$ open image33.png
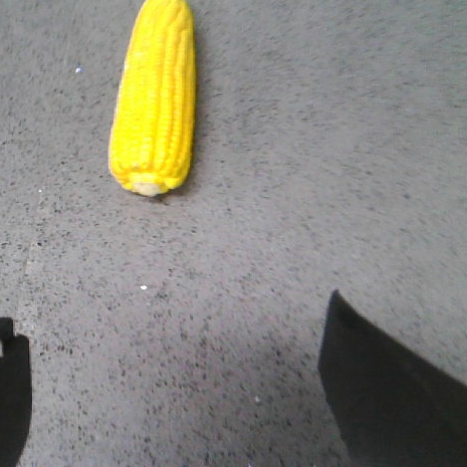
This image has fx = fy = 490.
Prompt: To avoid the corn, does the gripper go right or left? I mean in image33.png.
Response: Right

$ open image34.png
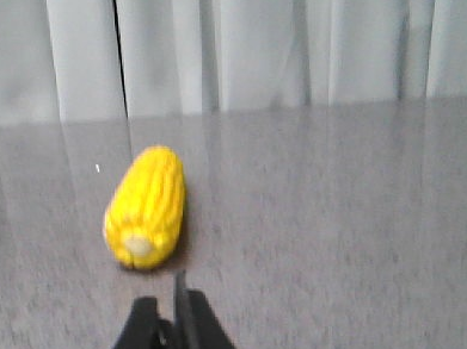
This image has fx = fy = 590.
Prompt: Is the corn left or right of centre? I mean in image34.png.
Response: Left

